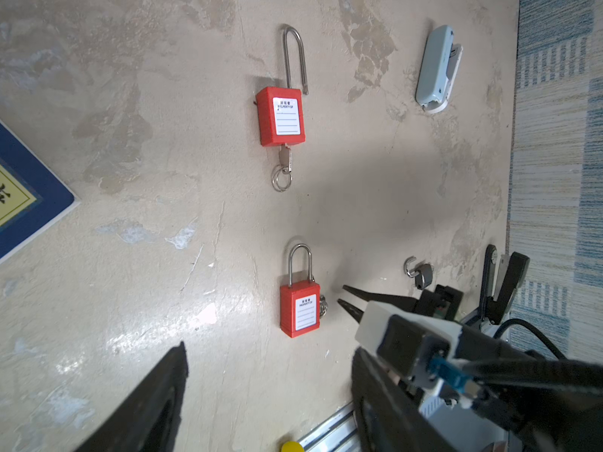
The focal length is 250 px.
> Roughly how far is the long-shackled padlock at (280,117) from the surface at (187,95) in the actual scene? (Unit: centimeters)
I get 7.9 cm.
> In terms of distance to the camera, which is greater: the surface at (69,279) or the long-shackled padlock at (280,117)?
I think the long-shackled padlock at (280,117).
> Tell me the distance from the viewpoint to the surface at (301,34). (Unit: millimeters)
Roughly 254 mm from the viewpoint.
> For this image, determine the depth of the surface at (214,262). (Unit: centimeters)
The surface at (214,262) sits about 21.8 cm away.
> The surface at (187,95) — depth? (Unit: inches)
Its depth is about 7.5 in.
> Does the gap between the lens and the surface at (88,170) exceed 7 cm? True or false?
true
